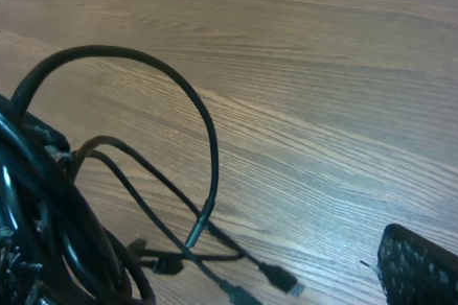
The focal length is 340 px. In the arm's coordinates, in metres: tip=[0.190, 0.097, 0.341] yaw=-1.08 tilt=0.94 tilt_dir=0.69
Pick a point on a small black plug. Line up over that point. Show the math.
Small black plug: pixel (282, 279)
Spot straight below the gripper: (296, 281)
Error right in the image ≈ -0.016 m
Error up in the image ≈ 0.003 m
Image right, in the arm's axes = (cos(yaw), sin(yaw)) = (cos(-1.08), sin(-1.08)) = (0.471, -0.882)
Image up, in the arm's axes = (-sin(yaw), cos(yaw)) = (0.882, 0.471)
Move = error right × image right + error up × image up = -0.016 × (0.471, -0.882) + 0.003 × (0.882, 0.471) = (-0.005, 0.016) m
New position = tip + move = (0.190, 0.097) + (-0.005, 0.016) = (0.185, 0.113) m
Distance to move = √((-0.005)² + 0.016²) = 0.017 m
Lined up before moving (within 0.02 m)? 0.017 < 0.02, so yes
